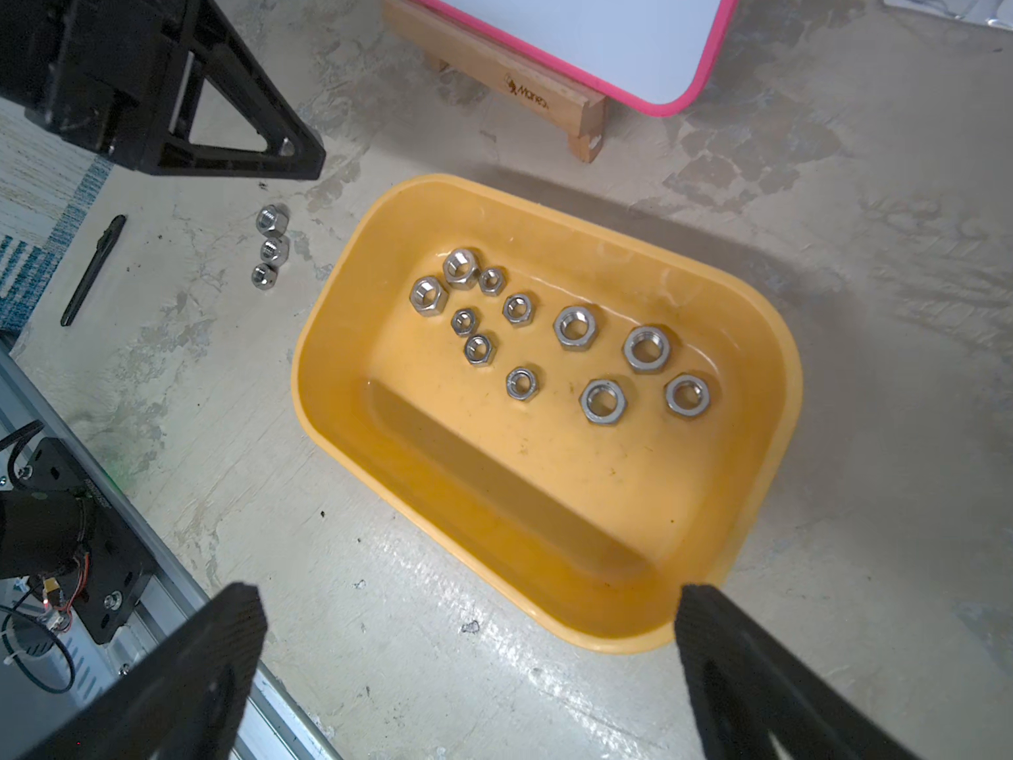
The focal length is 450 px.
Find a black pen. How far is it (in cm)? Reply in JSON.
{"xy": [110, 237], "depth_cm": 48.5}
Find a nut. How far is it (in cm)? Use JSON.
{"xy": [430, 297], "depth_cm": 32.2}
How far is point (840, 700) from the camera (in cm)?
6.5
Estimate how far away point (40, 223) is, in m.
0.55
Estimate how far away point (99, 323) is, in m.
0.47
